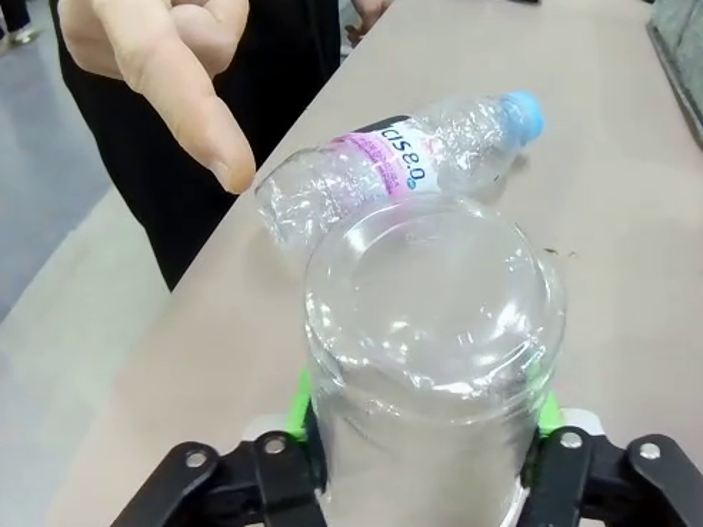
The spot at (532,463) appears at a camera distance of eleven centimetres.
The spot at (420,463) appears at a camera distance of eleven centimetres.
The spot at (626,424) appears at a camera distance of nineteen centimetres.
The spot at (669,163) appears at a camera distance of thirty centimetres.
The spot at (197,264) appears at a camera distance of twenty-five centimetres.
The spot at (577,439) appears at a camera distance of ten centimetres.
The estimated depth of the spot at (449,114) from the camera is twenty-six centimetres.
